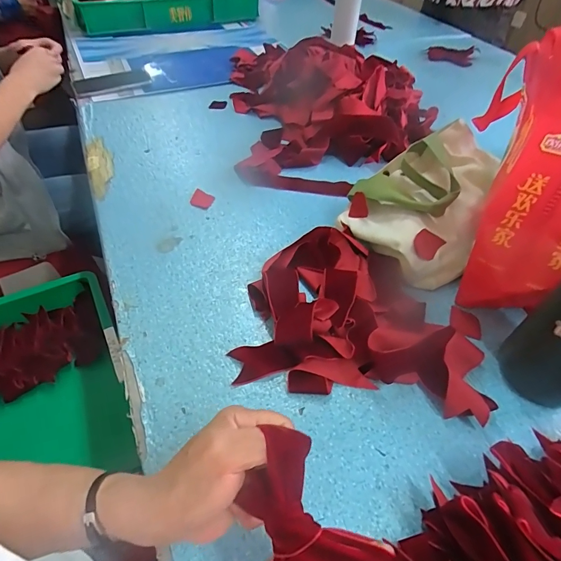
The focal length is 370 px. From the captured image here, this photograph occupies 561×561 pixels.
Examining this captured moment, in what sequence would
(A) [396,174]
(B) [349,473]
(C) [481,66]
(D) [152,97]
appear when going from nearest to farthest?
(B) [349,473] < (A) [396,174] < (D) [152,97] < (C) [481,66]

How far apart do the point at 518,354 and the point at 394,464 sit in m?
0.171

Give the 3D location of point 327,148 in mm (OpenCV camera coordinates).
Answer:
(84, -234, 654)

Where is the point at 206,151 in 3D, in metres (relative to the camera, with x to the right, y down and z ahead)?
(-0.133, -0.231, 0.661)

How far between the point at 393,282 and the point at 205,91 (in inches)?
25.27

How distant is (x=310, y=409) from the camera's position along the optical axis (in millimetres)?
357

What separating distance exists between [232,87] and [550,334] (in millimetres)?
800

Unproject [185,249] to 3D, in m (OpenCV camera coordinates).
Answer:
(-0.126, -0.041, 0.494)

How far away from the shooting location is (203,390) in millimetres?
362

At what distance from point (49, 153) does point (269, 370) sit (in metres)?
0.914

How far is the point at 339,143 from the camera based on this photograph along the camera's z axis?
25.57 inches

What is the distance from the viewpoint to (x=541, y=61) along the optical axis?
1.342ft

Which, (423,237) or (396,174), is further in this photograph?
(396,174)

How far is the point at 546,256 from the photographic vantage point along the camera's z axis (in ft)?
1.201

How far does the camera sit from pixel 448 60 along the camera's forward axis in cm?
102.8

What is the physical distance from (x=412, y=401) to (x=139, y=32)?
120.1cm

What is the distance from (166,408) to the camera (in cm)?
34.8

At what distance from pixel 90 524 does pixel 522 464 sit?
0.312 m

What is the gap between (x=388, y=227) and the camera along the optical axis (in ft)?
1.509

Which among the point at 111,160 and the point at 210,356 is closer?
the point at 210,356

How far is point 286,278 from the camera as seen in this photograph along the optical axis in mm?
429

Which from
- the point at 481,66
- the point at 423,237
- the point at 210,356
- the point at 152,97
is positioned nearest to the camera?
the point at 210,356

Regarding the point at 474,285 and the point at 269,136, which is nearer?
the point at 474,285
